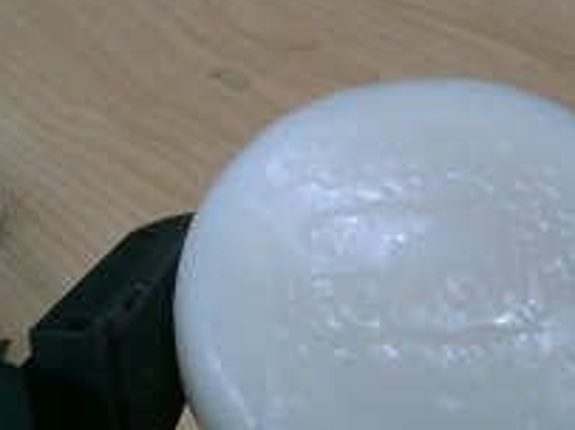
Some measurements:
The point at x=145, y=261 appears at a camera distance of 3.3 inches.
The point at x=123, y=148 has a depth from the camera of 11.6 inches.
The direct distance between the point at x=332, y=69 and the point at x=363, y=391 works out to 9.7 inches.
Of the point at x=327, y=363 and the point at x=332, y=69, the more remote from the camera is the point at x=332, y=69.
